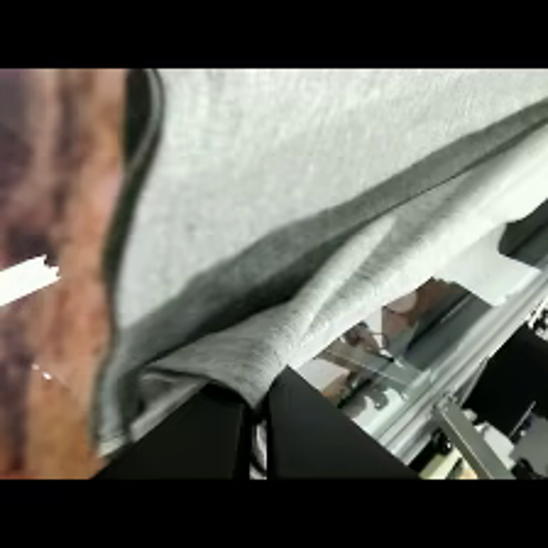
Prompt: Depth comparison between the spot at pixel (453, 382) and the spot at pixel (390, 407): which is farther?
Response: The spot at pixel (453, 382)

Prompt: What distance separates the spot at pixel (524, 240) from the camera? Use centimeters. No need to be exact. Write numbers in words.
Response: Sixty-three centimetres

Prompt: Depth estimate for the spot at pixel (380, 426), please. Use centimeters. No need to be exact. Write numbers in words.
Response: Fifty-nine centimetres

Prompt: The spot at pixel (363, 419) is it farther from camera than the spot at pixel (534, 390)?
Response: No

